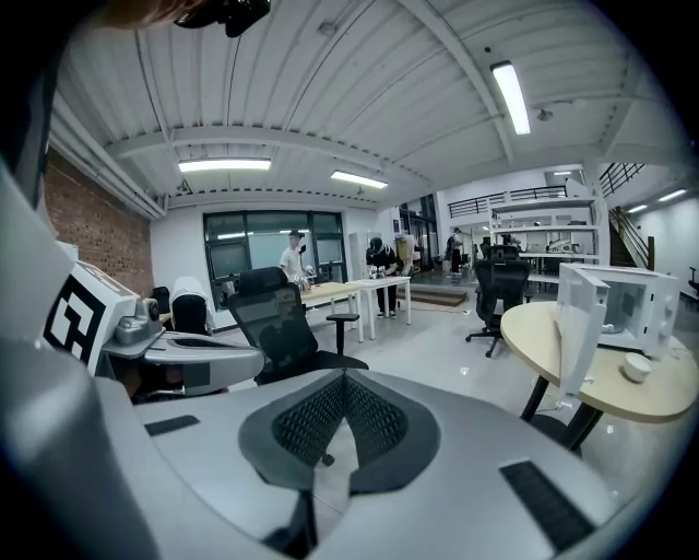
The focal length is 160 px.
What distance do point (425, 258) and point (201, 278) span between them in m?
6.538

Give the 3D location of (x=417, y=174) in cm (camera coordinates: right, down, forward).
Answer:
(164.1, -257.4, 313.3)

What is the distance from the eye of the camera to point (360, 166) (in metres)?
2.805

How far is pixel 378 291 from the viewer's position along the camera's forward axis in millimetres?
3060

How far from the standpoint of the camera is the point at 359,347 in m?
2.074

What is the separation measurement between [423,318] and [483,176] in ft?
10.596

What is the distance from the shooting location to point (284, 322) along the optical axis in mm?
1106

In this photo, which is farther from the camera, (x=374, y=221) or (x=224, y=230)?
(x=374, y=221)

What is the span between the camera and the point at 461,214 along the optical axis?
184.51 inches

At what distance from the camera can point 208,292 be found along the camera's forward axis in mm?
2916

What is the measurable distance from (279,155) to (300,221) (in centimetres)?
204.0

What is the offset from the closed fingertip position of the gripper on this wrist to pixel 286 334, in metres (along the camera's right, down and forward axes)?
(-0.395, 0.262, 0.978)

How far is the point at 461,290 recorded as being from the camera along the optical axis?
3.526 m

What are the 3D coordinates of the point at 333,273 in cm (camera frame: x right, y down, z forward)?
(-34.0, -42.0, 483.8)

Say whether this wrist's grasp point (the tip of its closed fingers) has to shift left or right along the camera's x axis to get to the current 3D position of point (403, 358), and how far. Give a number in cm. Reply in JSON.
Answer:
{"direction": "right", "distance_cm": 65.2}

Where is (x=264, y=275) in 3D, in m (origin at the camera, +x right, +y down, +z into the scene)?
(-0.564, -0.093, 1.093)

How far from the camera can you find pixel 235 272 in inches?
131.65

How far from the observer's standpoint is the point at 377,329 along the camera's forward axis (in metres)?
2.522

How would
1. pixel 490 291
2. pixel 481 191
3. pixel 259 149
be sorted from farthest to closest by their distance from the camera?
1. pixel 481 191
2. pixel 259 149
3. pixel 490 291

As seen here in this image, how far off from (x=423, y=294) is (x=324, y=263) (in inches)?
106.95

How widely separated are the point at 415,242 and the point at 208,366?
613.0 cm

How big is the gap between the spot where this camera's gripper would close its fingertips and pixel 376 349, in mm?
2030

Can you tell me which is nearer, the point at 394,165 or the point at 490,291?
the point at 490,291

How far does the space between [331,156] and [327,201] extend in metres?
1.705

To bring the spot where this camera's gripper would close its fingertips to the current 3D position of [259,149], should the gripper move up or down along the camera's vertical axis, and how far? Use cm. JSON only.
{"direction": "up", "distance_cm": 208.4}

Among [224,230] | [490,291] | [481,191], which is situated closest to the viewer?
[490,291]

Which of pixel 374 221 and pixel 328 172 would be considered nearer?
pixel 328 172
